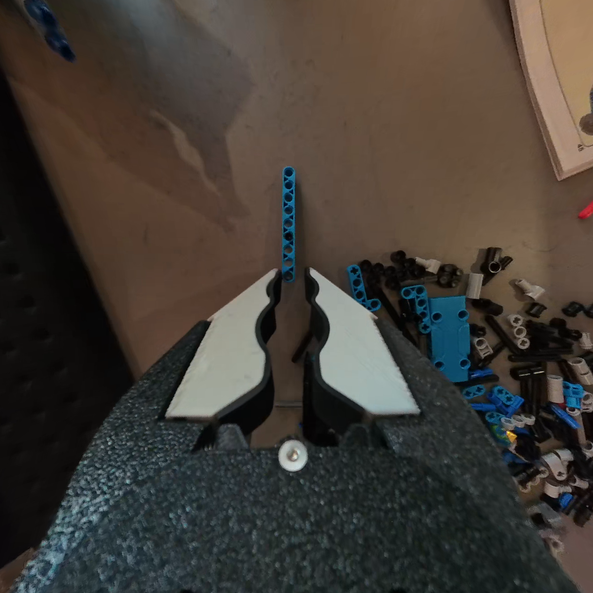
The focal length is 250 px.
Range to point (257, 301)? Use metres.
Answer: 0.10 m
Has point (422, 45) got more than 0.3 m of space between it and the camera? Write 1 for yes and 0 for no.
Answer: 0
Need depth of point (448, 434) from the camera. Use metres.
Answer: 0.06 m
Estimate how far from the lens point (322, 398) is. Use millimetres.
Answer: 71 mm
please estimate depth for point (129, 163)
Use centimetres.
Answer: 16 cm
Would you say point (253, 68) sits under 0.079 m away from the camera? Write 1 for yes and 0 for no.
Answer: 0
